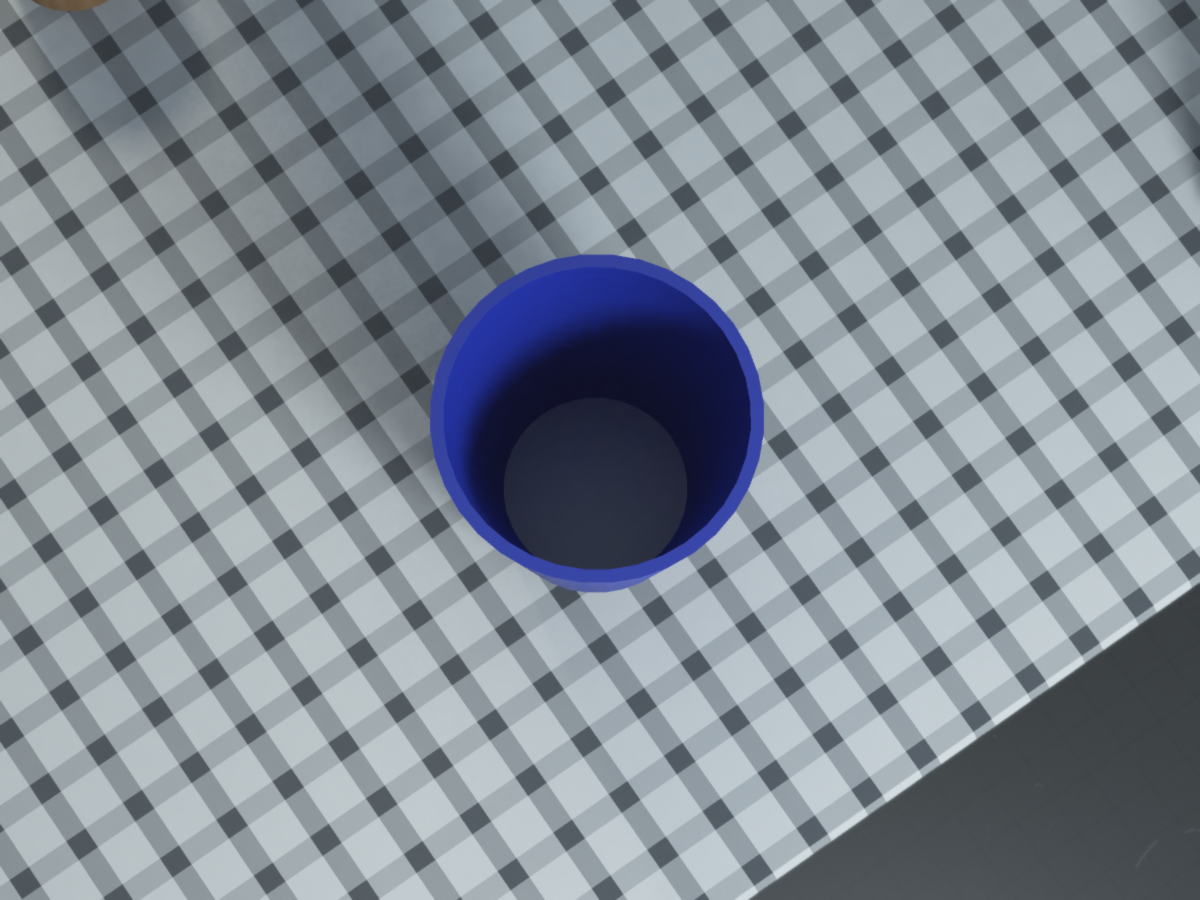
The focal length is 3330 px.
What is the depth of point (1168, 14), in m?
0.87
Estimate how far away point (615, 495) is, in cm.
84.5
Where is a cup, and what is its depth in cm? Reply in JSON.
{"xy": [597, 420], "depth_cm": 84.8}
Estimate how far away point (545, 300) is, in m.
0.77
